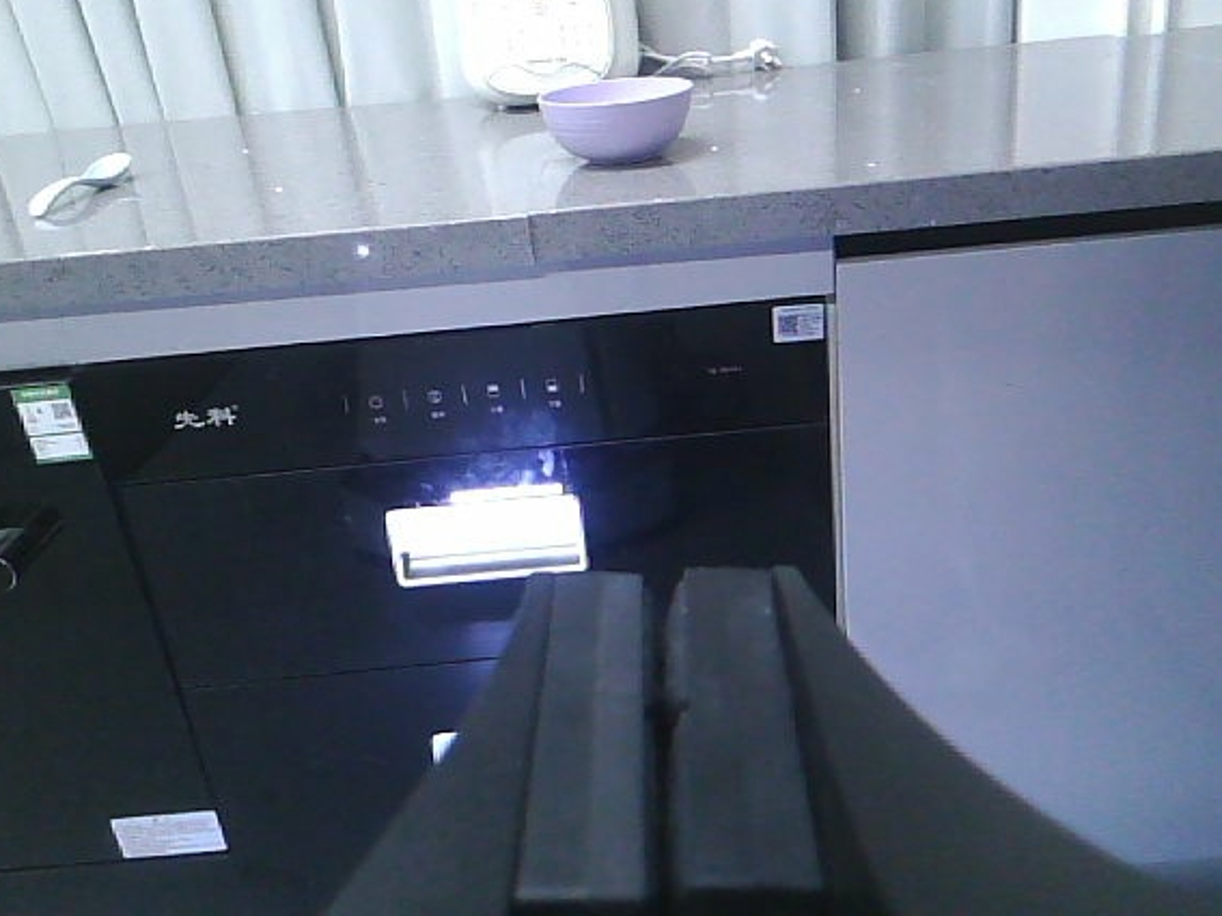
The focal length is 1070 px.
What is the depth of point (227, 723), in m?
0.98
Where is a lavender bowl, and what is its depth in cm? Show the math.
Position in the image: (615, 117)
Edges: (548, 128), (685, 116)
Size in the image = √((685 − 548)² + (128 − 116)²) = 138 px
Physical size ≈ 11.6 cm
Depth = focal length × physical size / size in the image = 1070 × 11.6 / 138 = 89.9 cm
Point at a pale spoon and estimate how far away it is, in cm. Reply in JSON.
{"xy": [110, 167], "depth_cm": 102.4}
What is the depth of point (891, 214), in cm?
79.5
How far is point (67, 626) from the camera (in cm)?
93.5
